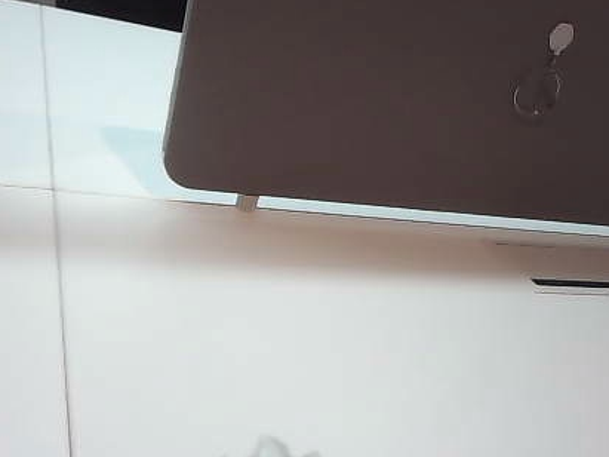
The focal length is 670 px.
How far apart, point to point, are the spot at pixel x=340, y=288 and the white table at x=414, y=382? Between the spot at pixel x=340, y=288 and the white table at x=414, y=382, the distance is 133 millimetres.
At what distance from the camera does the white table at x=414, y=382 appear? From where the picture was taken, the white table at x=414, y=382 is about 548 millimetres away.
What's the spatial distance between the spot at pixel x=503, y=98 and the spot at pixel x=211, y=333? The real-world distance between the spot at pixel x=503, y=98 and the spot at pixel x=211, y=333 is approximately 439 millimetres.
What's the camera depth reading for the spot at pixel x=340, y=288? Measured from the camera, the spot at pixel x=340, y=288 is 648 millimetres away.
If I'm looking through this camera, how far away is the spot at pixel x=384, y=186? From where the picture was taken, the spot at pixel x=384, y=186 is about 776 millimetres away.
